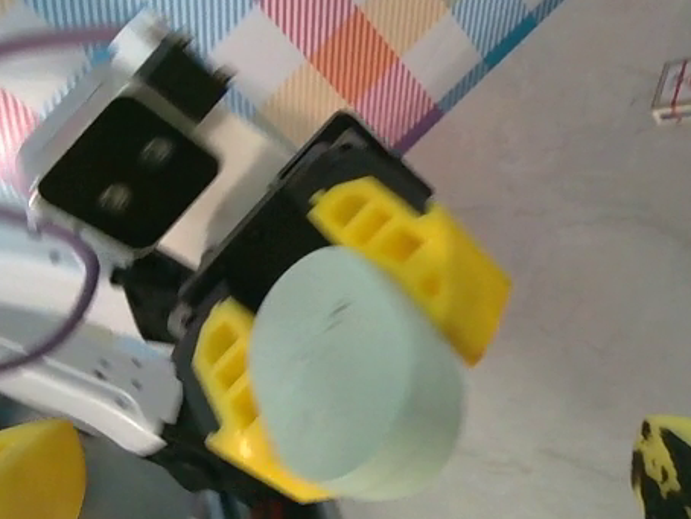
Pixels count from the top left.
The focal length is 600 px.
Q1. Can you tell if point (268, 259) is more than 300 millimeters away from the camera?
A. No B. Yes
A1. A

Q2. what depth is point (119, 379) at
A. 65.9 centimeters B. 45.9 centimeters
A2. B

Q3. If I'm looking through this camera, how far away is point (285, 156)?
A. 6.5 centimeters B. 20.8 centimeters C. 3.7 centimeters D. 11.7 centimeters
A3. B

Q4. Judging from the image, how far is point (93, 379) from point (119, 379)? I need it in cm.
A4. 1.9 centimeters.

